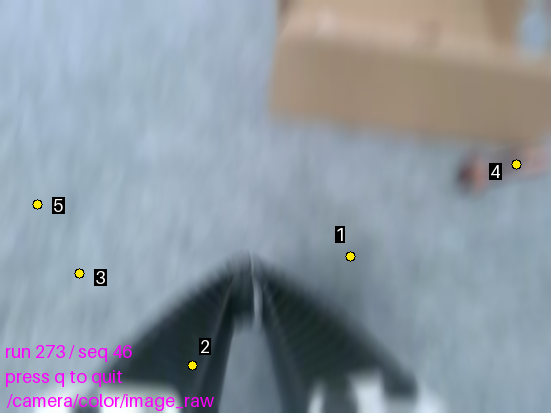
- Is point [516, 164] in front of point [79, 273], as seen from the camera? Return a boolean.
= False
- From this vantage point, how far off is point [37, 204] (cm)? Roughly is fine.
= 19
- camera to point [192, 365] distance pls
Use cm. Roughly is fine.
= 9
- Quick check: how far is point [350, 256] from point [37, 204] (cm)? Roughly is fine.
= 16
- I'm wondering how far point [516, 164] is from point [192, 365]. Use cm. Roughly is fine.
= 22
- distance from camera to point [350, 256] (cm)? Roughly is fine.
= 20
